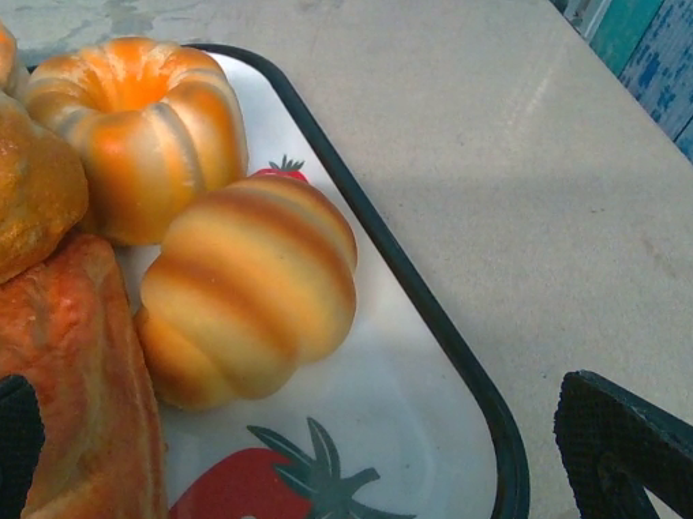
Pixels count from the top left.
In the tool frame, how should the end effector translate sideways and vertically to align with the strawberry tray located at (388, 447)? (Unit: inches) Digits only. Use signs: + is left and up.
(-1.1, -2.6)
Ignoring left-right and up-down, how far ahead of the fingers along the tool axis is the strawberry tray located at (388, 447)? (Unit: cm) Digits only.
4.6
